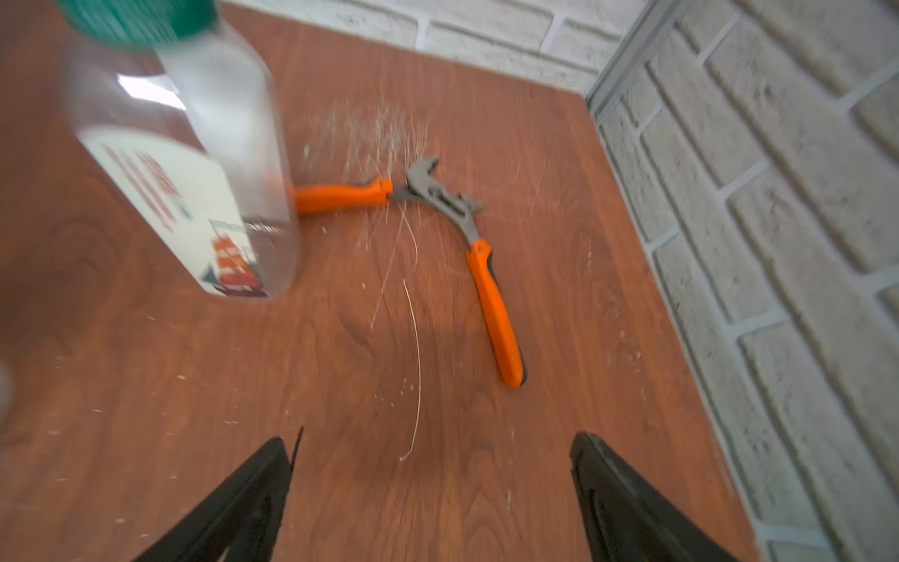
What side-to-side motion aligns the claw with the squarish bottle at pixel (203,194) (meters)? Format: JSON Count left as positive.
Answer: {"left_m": 0.098}
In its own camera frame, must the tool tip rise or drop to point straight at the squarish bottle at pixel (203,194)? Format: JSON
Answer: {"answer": "up"}
